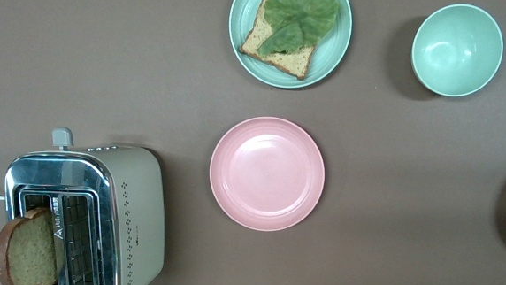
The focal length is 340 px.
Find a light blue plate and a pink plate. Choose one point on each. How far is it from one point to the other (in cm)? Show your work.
Light blue plate: at (331, 50), depth: about 56.7 cm
Pink plate: at (266, 163), depth: about 60.7 cm
Difference in the image plane: about 21.6 cm
Depth difference = 60.7 - 56.7 = 4.0 cm
Total distance = sqrt(difference in the image plane^2 + depth difference^2) = sqrt(21.6^2 + 4.0^2) = 22.0 cm
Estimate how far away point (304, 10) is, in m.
0.543
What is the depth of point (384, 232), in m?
0.611
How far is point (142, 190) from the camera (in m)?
0.534
